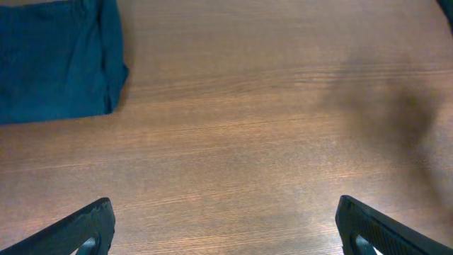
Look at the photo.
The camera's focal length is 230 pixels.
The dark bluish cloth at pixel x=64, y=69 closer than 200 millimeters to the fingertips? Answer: no
